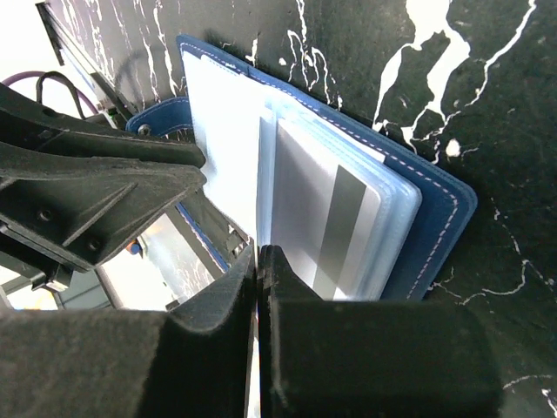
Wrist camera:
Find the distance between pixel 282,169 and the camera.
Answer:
Estimated at 14.1 cm.
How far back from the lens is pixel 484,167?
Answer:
Estimated at 8.5 cm.
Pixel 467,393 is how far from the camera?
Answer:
Roughly 2.9 cm from the viewpoint.
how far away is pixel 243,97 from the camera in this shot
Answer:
That's 14.3 cm.
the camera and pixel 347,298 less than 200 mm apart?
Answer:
yes
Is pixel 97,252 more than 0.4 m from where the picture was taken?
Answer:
no
